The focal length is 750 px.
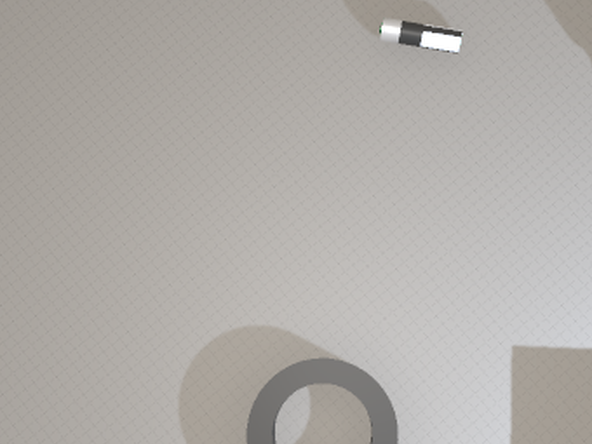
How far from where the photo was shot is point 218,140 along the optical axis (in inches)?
24.77

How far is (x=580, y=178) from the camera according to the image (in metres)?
0.606

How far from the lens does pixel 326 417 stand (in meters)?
0.582

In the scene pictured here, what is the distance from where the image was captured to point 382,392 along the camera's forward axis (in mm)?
560

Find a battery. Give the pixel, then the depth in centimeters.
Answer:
[420, 35], 61.7 centimeters

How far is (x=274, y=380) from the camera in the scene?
566 millimetres

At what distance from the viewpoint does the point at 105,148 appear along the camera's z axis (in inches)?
24.94
